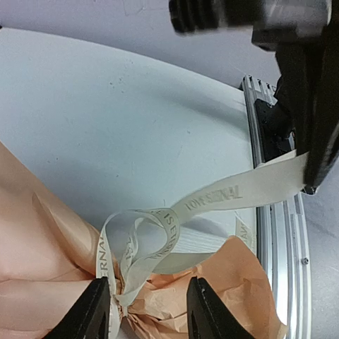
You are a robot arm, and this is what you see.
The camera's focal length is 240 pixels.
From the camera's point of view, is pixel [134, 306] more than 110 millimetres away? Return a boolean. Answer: True
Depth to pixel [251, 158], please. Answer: 43.4 centimetres
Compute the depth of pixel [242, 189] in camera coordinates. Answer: 15.6 centimetres
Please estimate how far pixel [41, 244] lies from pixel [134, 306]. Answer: 9.9 centimetres
